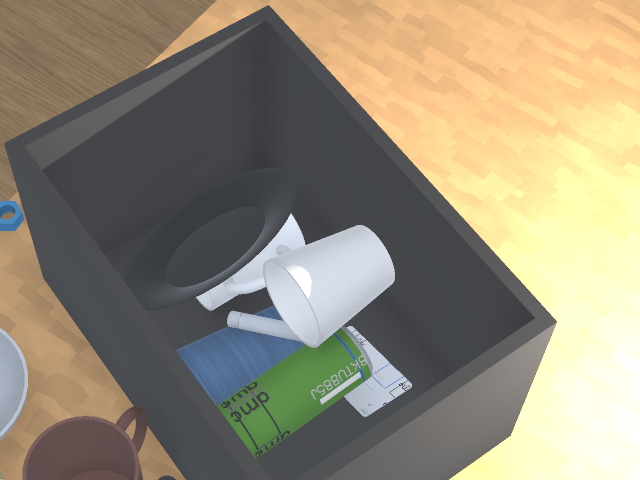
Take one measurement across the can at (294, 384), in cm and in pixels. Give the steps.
Real size ≈ 5.2 cm
Opposite edges: (279, 362), (316, 414)
Size in the image = sqrt((316 - 279)^2 + (414 - 362)^2) = 64 px
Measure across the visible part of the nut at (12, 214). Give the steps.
Real size ≈ 2.9 cm
Opposite edges: (12, 201), (12, 230)
Size in the image = 230 - 201 = 29 px
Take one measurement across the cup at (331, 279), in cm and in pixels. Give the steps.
Real size ≈ 6.8 cm
Opposite edges: (310, 243), (353, 316)
Size in the image = sqrt((353 - 310)^2 + (316 - 243)^2) = 85 px
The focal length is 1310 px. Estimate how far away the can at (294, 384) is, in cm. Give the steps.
Depth = focal length * real size / size in the image = 1310 * 5.2 / 64 = 106.4 cm
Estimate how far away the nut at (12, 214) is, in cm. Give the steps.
Depth = focal length * real size / size in the image = 1310 * 2.9 / 29 = 131.0 cm
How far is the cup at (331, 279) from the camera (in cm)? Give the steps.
Depth = focal length * real size / size in the image = 1310 * 6.8 / 85 = 104.8 cm
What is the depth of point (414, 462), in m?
1.03
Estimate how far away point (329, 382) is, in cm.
105.0
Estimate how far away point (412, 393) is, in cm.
118.9
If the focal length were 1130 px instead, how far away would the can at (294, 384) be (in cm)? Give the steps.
Depth = focal length * real size / size in the image = 1130 * 5.2 / 64 = 91.8 cm
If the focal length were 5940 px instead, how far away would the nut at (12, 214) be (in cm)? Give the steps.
Depth = focal length * real size / size in the image = 5940 * 2.9 / 29 = 594.0 cm
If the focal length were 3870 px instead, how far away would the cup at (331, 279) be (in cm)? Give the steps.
Depth = focal length * real size / size in the image = 3870 * 6.8 / 85 = 309.6 cm
